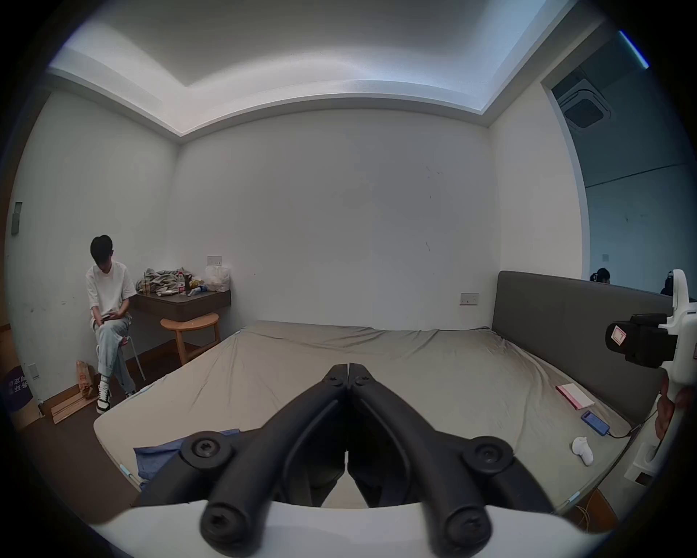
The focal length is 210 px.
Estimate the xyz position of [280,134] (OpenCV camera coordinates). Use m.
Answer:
(-0.601, -1.266, 1.453)

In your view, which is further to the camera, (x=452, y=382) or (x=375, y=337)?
(x=375, y=337)

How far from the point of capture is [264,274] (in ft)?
5.15

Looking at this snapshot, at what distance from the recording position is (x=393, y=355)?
3.591ft

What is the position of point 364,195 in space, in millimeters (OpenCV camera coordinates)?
(117, -625, 1456)

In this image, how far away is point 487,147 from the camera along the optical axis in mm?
1319

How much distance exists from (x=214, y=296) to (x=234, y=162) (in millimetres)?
1203

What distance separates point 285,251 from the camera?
5.045 feet

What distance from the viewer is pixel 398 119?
53.78 inches

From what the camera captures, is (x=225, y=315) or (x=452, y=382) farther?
(x=225, y=315)

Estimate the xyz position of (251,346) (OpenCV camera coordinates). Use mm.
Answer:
(-581, 399, 1109)

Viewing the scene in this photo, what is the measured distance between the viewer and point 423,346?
3.945 feet

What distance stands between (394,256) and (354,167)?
0.75 m

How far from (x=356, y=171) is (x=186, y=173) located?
180.6cm

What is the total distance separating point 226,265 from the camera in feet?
5.22

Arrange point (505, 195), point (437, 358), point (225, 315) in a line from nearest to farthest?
point (437, 358) → point (505, 195) → point (225, 315)

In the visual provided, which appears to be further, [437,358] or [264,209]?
[264,209]

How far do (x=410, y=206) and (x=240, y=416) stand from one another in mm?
1586

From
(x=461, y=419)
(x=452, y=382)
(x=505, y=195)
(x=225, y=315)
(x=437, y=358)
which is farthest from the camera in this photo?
(x=225, y=315)

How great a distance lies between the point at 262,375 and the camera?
32.34 inches

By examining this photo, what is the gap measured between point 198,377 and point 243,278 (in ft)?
3.33

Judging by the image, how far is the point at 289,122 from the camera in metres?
1.44

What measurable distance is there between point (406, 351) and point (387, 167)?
4.305ft
